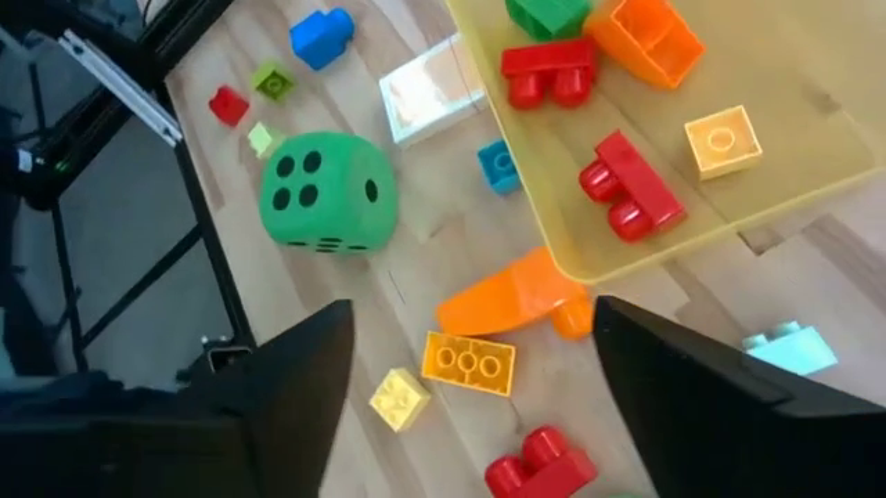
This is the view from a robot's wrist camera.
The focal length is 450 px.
<question>Camera's-eye view: which sideways move, right or left, would carry the gripper clear of the orange block at 528,292?</question>
<answer>left</answer>
<question>After a horizontal flip of the picture, would the red block at 551,67 sit further to the left or right than the green die at 327,202?</question>
<answer>left</answer>
<question>From the camera's view, to catch the red block at 551,67 before it topples sideways into the green die at 327,202, put the support on its right or left side?</question>
<answer>left</answer>
<question>Scanning this photo from bottom to top, which of the red block at 551,67 or the orange block at 528,292 do you reach last?</question>
<answer>the red block</answer>
